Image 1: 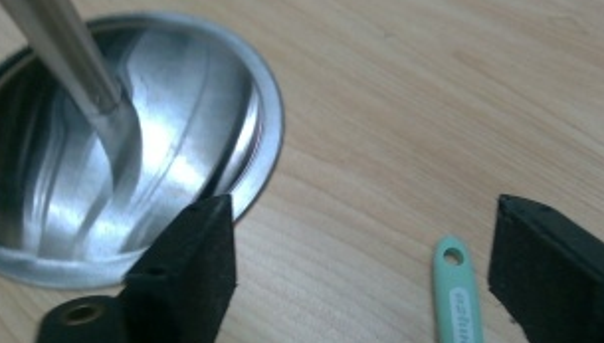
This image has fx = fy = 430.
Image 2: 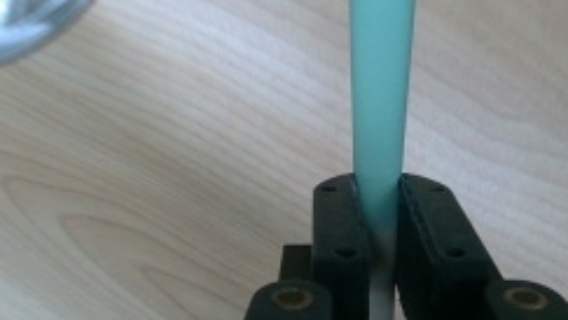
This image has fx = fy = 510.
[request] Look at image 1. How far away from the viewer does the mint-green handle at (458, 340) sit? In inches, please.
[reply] 5.6 inches or so.
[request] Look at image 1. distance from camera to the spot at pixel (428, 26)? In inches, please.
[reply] Somewhere near 9.0 inches.
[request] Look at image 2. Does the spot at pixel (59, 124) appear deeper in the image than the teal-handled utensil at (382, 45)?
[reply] Yes.
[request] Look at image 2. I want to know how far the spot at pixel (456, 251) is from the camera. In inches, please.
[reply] I'd estimate 2.9 inches.
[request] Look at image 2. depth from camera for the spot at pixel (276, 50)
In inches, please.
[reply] Depth: 8.3 inches.
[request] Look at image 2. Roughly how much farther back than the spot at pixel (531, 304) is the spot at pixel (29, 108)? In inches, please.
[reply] 6.0 inches behind.
